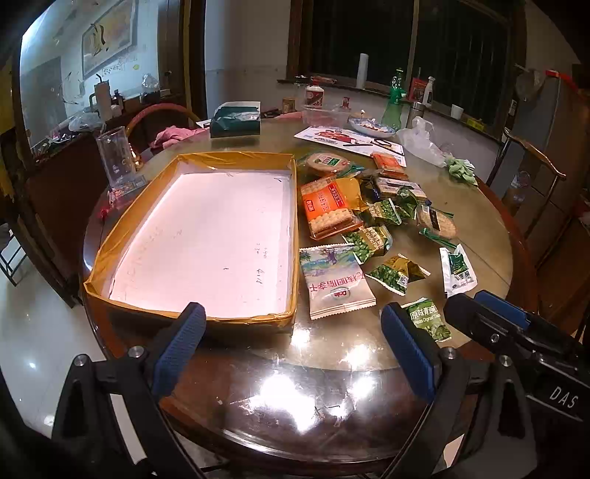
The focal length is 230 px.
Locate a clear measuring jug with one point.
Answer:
[116, 162]

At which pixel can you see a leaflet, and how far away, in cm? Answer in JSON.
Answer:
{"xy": [350, 140], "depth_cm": 60.7}

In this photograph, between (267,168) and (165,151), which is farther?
(165,151)

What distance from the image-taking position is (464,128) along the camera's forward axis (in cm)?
116.9

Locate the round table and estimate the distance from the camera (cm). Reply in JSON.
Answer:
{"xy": [332, 365], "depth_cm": 20.4}

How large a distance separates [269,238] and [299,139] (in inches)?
16.54

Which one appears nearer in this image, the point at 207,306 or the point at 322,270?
the point at 207,306

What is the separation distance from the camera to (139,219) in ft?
0.91

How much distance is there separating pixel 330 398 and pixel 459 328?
14.5 centimetres

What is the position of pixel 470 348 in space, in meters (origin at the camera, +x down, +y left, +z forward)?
(0.137, -0.233, 0.206)

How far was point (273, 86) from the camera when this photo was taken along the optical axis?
1508 millimetres

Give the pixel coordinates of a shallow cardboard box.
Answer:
[293, 236]

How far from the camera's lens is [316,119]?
0.67 meters

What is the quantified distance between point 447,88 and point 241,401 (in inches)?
78.40

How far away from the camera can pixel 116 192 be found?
1.193ft

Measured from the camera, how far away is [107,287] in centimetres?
19.9

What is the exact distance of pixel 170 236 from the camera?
273 millimetres

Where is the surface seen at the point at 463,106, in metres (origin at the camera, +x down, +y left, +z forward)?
(-1.036, -1.292, 1.111)

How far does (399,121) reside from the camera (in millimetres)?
818

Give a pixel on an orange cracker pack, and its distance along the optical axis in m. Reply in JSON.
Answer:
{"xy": [326, 210], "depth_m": 0.292}

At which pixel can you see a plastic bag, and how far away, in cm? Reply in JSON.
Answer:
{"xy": [422, 142], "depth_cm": 54.8}

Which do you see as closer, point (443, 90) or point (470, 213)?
point (470, 213)

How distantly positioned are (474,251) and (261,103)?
186.0 cm
